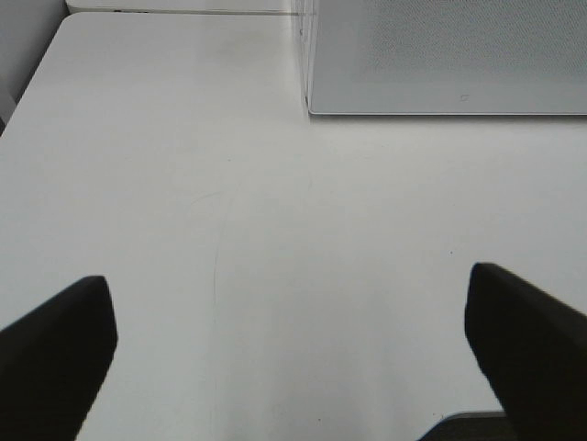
In 3D, how far are the fingertips from the white microwave at column 380, row 57? Answer: About 16 inches
